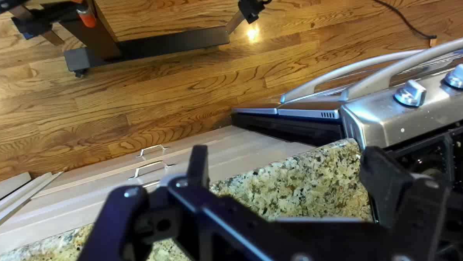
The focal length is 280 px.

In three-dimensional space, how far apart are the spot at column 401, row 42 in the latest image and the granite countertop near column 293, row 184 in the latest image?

161.2 centimetres

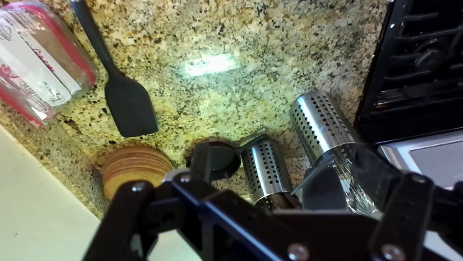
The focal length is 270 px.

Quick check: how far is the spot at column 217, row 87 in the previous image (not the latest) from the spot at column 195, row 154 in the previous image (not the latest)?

127.9 centimetres

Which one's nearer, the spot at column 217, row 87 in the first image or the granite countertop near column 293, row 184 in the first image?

the granite countertop near column 293, row 184 in the first image

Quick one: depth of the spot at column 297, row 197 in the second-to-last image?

49.4 centimetres

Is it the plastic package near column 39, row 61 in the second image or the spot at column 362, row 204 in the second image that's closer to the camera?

the plastic package near column 39, row 61 in the second image

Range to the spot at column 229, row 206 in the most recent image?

8.9 centimetres

